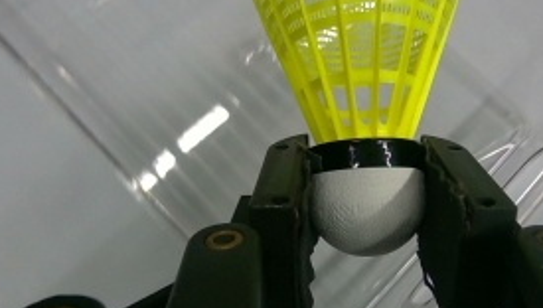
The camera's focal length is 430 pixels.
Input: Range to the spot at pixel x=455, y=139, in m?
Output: That's 0.206m.
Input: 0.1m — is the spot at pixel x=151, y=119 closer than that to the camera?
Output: no
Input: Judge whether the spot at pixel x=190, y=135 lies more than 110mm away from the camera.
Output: yes
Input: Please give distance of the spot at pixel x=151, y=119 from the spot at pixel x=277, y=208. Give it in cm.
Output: It comes to 15.0cm.
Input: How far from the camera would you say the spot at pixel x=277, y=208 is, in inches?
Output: Looks like 3.0in.
